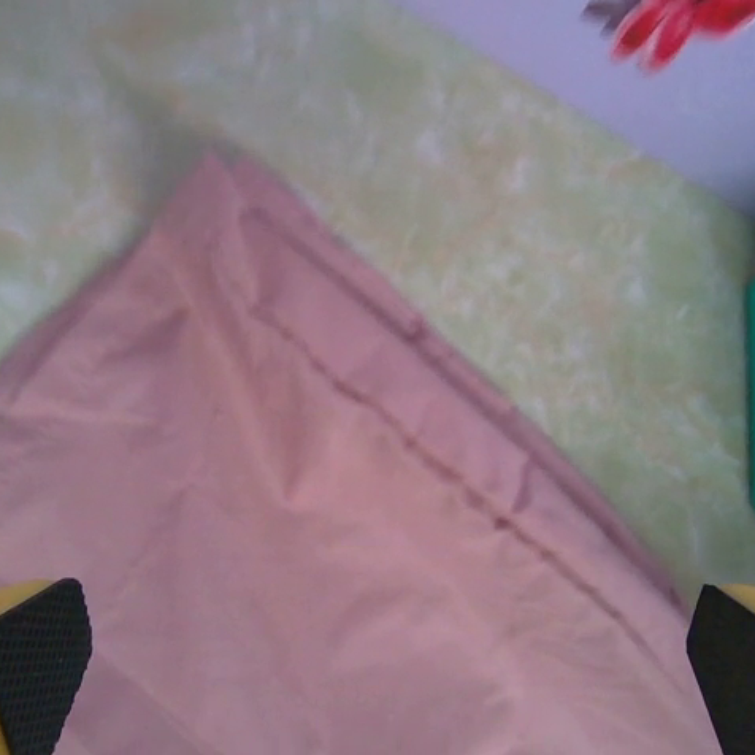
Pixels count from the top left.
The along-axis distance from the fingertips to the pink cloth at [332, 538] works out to 154 mm.
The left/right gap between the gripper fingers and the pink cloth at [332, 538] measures 27 mm to the left.
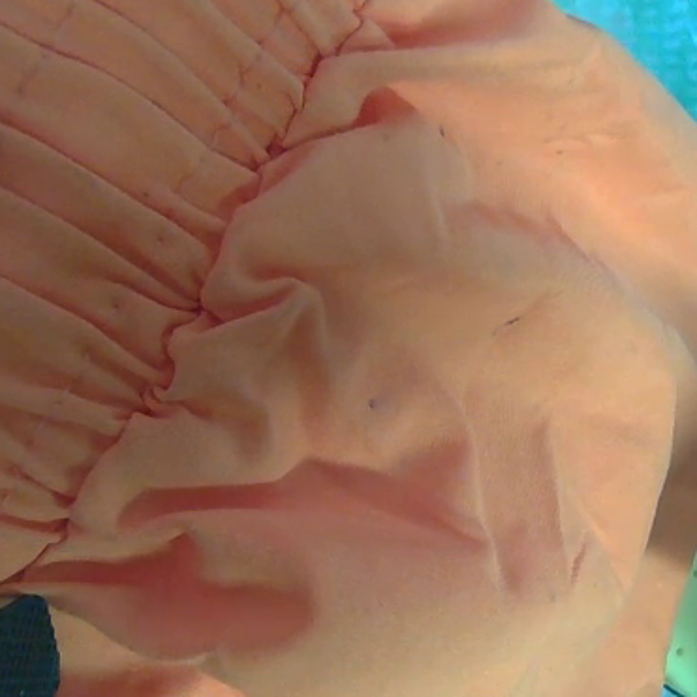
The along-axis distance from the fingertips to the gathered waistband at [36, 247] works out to 25 mm.
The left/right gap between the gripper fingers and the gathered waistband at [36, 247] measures 50 mm to the left.
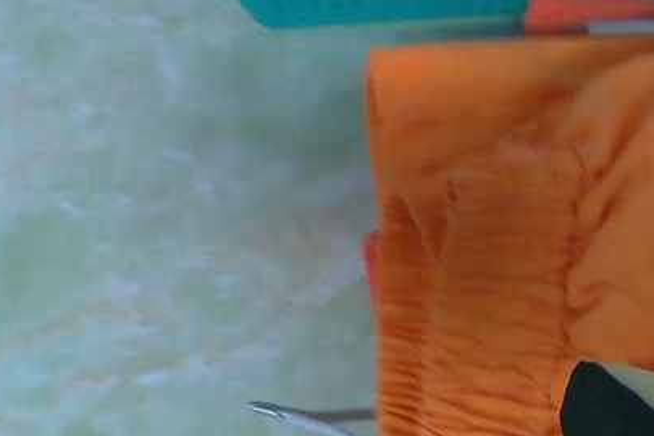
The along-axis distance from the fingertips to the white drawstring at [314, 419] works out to 140 mm.
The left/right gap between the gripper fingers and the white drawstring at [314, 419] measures 30 mm to the right.
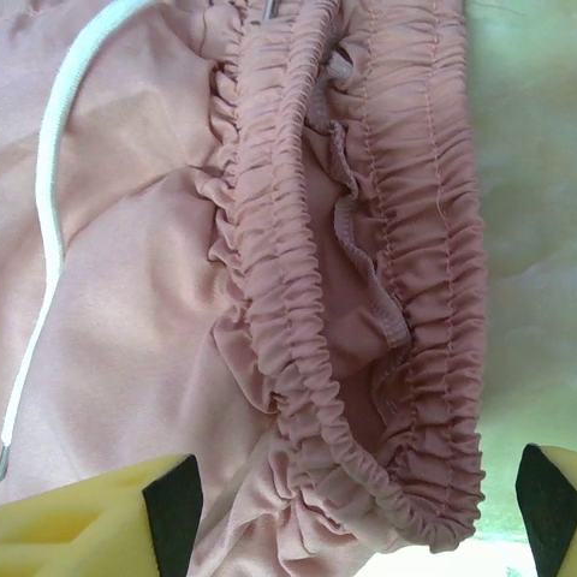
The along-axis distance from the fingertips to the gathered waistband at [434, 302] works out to 50 mm.
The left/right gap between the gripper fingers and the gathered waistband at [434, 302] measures 22 mm to the right.
